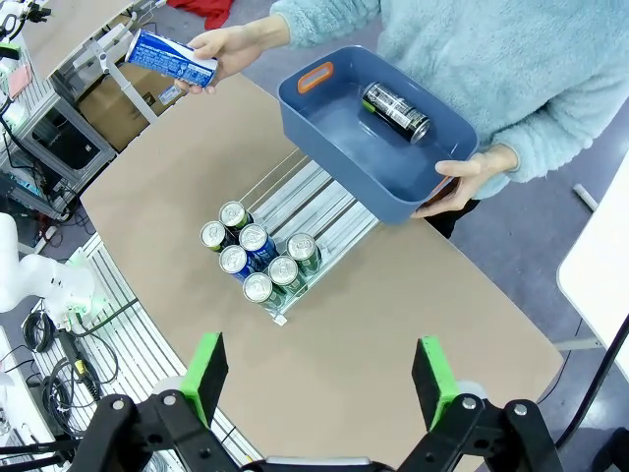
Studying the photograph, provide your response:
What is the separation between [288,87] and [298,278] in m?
0.33

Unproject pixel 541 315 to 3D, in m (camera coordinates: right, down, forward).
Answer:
(1.149, 0.344, 1.505)

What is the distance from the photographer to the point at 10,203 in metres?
1.70

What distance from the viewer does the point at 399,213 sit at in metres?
0.52

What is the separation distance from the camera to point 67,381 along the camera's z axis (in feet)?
2.81

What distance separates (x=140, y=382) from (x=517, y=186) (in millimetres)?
1940

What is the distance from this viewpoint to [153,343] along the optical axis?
86.7cm

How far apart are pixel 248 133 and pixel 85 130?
1338 millimetres

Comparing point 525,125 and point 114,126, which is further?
point 114,126

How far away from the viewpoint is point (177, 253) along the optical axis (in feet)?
2.60

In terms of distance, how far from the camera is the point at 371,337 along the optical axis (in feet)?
2.26

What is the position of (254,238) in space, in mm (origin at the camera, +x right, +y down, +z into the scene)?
(-105, -15, 624)

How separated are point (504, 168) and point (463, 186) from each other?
0.310ft

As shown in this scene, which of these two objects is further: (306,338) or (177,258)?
(177,258)

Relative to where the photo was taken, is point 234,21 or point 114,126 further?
point 234,21

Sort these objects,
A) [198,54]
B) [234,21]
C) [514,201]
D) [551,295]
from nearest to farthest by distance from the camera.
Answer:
[198,54] < [551,295] < [514,201] < [234,21]

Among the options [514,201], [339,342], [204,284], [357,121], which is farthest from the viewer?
[514,201]

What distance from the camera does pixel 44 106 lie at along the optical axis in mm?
1271

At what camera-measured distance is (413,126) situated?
543 millimetres

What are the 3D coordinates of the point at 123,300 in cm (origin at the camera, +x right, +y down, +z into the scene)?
(-54.9, 15.5, 91.7)

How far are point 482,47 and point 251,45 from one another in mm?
366

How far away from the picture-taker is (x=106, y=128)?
1.75 m

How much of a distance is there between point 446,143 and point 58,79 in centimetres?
228.0
